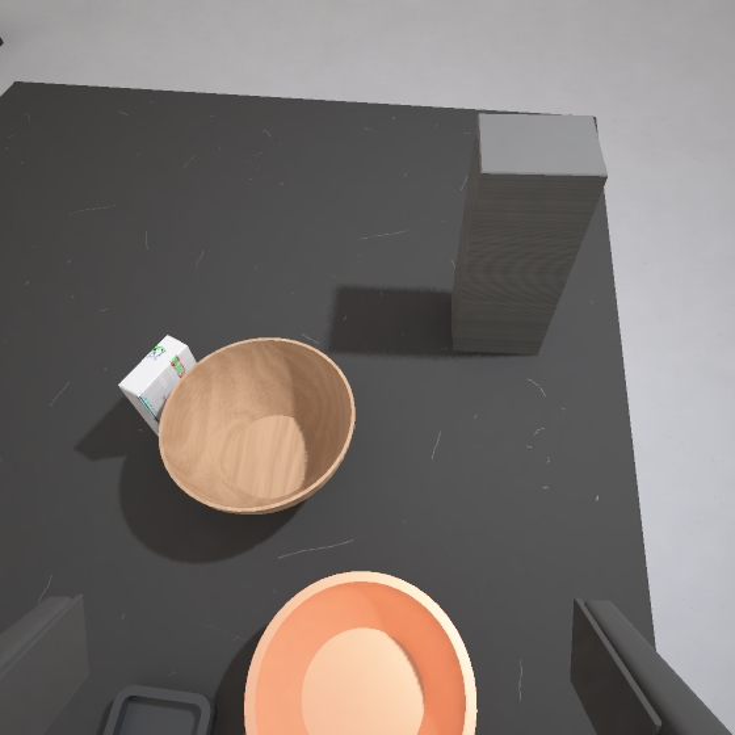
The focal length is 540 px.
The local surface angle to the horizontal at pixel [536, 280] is 90°.
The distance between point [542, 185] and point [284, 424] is 8.6 inches.
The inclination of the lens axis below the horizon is 56°.
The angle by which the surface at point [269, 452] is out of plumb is 90°.
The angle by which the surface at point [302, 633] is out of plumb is 30°.
